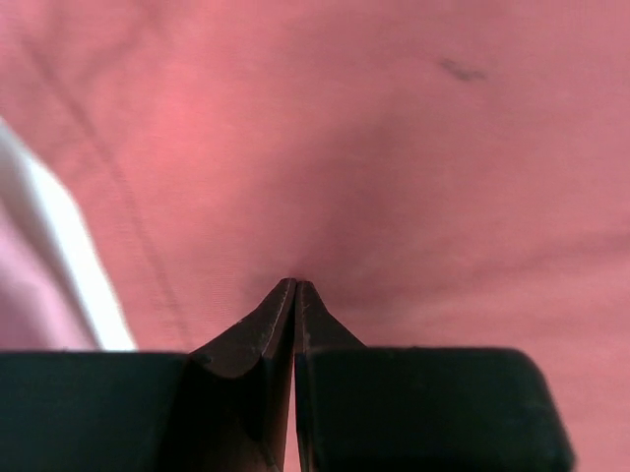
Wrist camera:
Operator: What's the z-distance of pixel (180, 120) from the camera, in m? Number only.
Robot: 0.132
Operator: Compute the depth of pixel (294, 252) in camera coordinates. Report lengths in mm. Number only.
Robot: 142
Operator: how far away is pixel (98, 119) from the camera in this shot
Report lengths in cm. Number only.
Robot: 13.5
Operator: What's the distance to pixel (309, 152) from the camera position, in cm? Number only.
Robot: 13.0
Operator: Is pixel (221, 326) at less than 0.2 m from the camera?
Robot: yep
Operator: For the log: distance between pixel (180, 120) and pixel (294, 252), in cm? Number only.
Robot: 6.1
